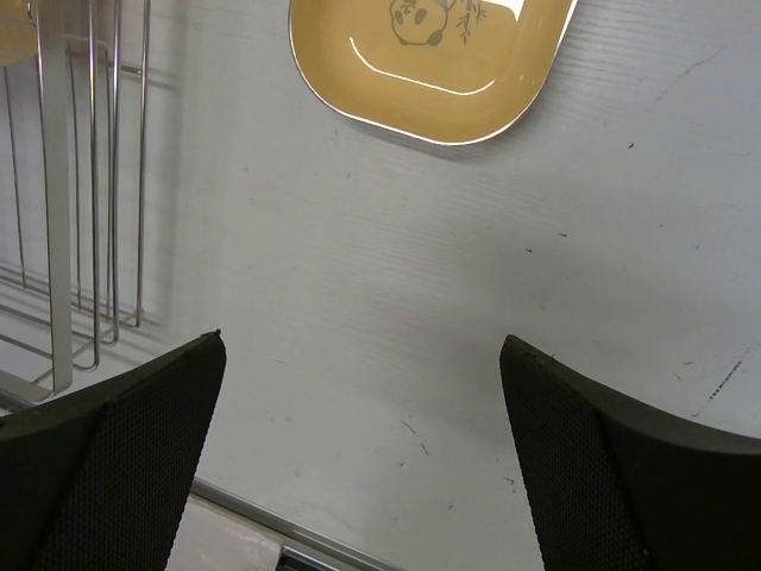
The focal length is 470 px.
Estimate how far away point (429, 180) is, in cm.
29.9
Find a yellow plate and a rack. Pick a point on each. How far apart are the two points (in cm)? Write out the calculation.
Yellow plate: pixel (445, 71), depth ≈ 27.0 cm
Rack: pixel (62, 312), depth ≈ 27.6 cm
Difference in the image plane ≈ 26.8 cm
Depth difference = 27.6 - 27.0 = 0.6 cm
Distance = √(difference in the image plane² + depth difference²) = √(26.8² + 0.6²) = 26.8 cm
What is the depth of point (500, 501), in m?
0.356
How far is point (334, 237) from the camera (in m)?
0.329
